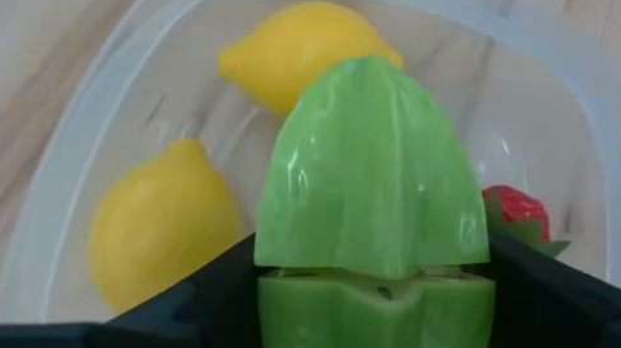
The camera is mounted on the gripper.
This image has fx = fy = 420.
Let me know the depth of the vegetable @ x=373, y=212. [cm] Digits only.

7.8

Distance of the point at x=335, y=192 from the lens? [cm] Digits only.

8.0

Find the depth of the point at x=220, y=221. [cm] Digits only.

12.3

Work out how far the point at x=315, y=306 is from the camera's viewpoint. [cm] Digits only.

7.7

